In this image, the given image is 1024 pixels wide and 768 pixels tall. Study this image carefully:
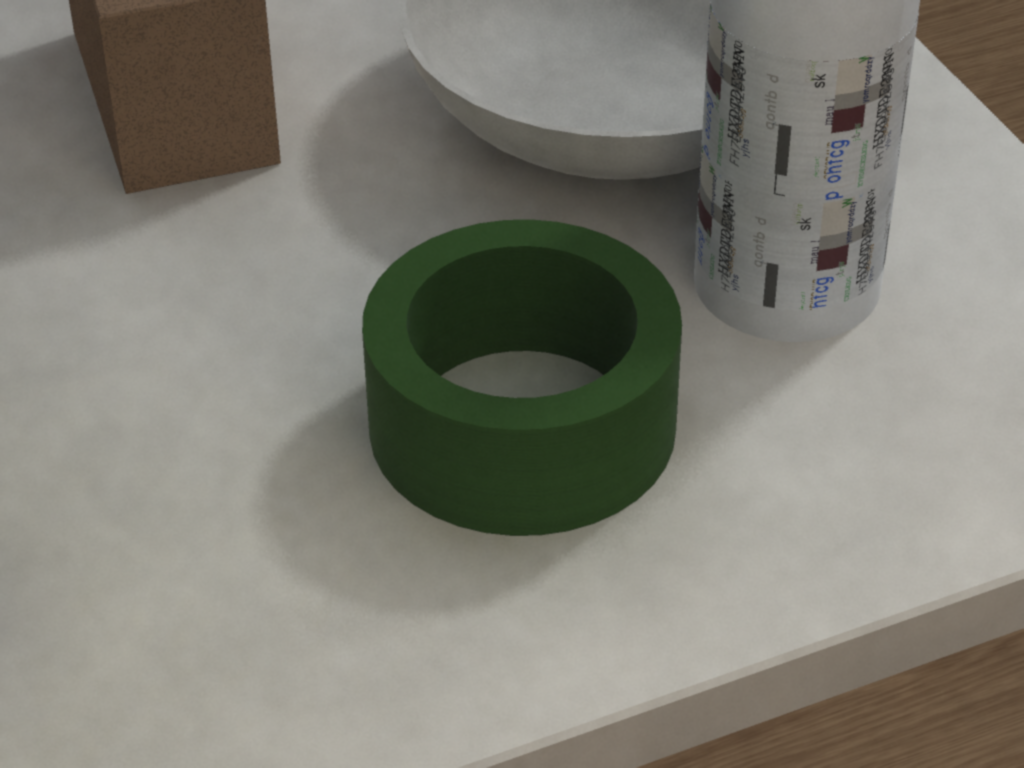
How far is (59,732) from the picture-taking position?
687mm

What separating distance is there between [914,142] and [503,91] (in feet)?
0.54

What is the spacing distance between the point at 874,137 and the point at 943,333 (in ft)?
0.30

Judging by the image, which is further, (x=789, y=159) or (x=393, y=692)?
(x=789, y=159)

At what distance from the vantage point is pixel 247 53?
854 millimetres

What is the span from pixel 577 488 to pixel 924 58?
0.31 metres

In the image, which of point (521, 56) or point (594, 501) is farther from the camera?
point (521, 56)

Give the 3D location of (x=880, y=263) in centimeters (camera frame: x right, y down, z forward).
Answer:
(13.1, -4.3, 81.3)

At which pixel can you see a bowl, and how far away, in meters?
[570, 79], 0.927 meters

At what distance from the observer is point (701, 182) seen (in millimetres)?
804

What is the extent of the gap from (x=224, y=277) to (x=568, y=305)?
136 mm

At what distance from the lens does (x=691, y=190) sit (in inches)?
34.62

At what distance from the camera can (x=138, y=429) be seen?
78.4 cm

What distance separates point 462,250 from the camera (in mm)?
778

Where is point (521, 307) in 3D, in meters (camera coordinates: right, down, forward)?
(0.003, -0.027, 0.798)

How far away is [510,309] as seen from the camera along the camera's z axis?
79.8 centimetres

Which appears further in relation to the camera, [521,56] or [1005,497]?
[521,56]

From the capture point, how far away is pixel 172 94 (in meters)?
0.86
